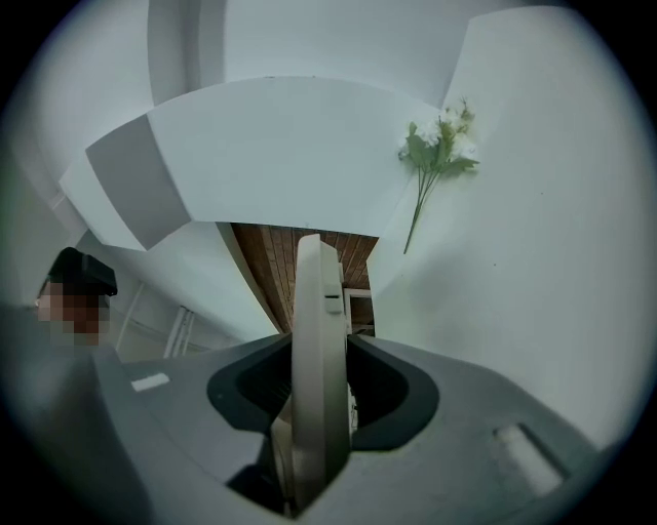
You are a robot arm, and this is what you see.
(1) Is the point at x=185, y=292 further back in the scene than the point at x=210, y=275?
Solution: yep
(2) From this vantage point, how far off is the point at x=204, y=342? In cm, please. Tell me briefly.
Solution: 239.7 cm, roughly.
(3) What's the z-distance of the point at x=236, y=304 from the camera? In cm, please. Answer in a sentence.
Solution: The camera is 126.9 cm from the point at x=236, y=304.
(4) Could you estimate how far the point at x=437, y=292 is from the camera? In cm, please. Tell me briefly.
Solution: Maybe 24.0 cm.
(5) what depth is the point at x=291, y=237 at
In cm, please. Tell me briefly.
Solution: Somewhere near 79.5 cm.
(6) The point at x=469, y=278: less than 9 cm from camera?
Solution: nope
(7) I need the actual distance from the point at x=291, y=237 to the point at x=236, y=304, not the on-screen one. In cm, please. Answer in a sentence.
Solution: That's roughly 95.3 cm.
